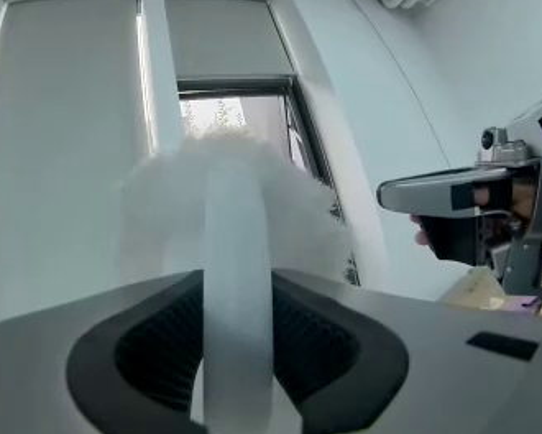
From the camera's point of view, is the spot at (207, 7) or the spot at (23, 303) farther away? I'd go with the spot at (207, 7).
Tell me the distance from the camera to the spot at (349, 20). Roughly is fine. It's roughly 125 centimeters from the lens.
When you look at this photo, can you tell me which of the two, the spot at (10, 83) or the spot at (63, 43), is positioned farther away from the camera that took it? The spot at (63, 43) is the farther one.
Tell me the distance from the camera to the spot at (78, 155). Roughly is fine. Approximately 76 centimeters.
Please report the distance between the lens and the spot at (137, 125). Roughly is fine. Its depth is about 86 centimeters.
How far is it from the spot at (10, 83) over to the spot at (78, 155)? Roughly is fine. Just about 49 centimeters.
